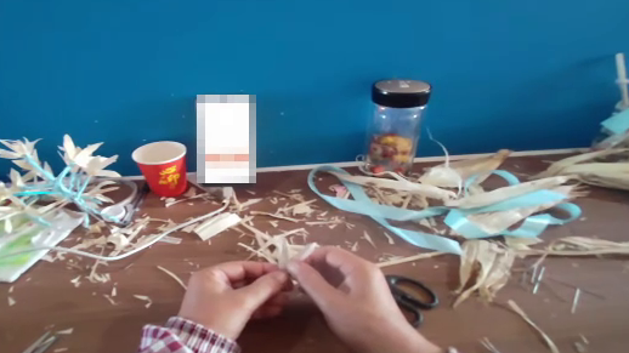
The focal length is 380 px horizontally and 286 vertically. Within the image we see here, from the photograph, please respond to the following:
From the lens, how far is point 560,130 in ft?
2.221

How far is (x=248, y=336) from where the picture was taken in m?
0.364

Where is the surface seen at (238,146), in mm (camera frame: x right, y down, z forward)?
(-105, -54, 501)

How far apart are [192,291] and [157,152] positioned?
0.276 meters

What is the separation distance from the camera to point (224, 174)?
50.2cm

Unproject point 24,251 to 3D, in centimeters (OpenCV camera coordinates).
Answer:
(-34.0, 11.8, 40.9)

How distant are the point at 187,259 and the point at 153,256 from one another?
0.040m

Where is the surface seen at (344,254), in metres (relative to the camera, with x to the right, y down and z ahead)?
(0.022, 0.090, 0.363)

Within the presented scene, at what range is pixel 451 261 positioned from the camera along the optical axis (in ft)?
1.516

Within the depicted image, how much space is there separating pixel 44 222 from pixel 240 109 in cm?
30.9

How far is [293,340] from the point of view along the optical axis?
14.37 inches

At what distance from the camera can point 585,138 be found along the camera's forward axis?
2.228ft

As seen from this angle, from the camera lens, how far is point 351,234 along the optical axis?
19.29 inches

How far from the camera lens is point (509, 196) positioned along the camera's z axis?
527 mm

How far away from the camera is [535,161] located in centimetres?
66.4

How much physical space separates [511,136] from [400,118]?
27.8 cm

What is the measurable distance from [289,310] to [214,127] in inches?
11.47
